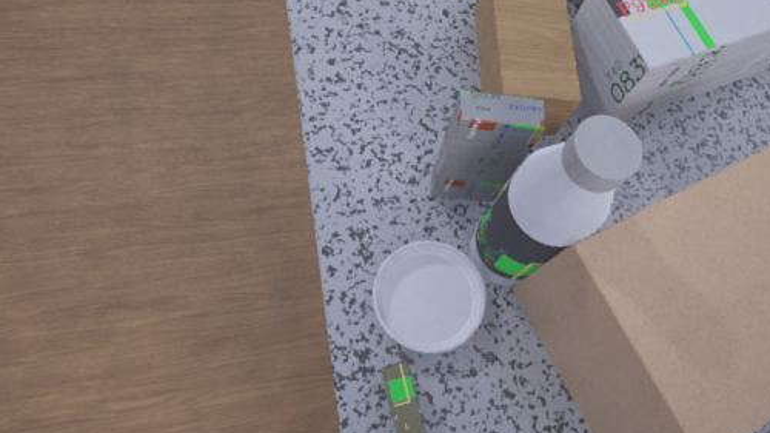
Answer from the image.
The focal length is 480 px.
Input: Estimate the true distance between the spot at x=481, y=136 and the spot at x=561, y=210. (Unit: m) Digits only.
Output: 0.07
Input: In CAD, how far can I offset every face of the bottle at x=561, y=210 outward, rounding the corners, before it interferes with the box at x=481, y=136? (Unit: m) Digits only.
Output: 0.01
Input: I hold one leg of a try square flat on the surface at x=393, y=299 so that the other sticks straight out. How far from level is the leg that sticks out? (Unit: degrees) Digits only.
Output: 90
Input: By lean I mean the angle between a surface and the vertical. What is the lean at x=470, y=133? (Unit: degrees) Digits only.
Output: 0
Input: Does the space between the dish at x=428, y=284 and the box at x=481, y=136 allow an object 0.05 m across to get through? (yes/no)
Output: No.
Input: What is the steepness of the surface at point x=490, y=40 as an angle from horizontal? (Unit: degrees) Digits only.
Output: 89
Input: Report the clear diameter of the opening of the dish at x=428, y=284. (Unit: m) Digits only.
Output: 0.07
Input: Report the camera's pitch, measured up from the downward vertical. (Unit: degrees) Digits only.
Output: 22
